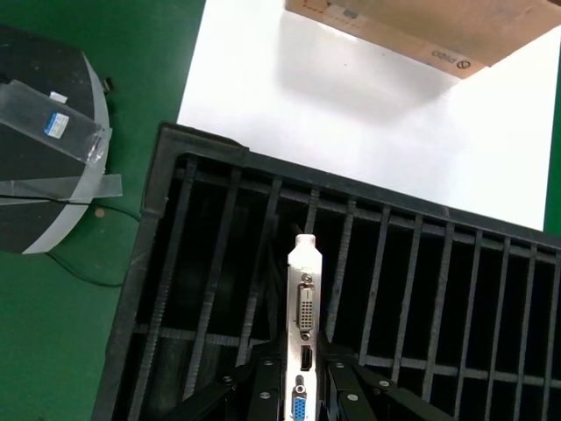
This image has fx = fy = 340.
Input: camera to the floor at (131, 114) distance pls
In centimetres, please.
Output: 109.7 centimetres
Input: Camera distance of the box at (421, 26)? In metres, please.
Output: 0.452 metres
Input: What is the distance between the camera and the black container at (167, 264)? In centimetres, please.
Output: 30.1 centimetres
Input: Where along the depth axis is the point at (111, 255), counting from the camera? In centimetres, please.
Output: 105.5 centimetres
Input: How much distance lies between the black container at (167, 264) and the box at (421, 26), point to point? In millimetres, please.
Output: 435 millimetres
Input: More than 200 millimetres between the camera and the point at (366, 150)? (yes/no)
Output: yes
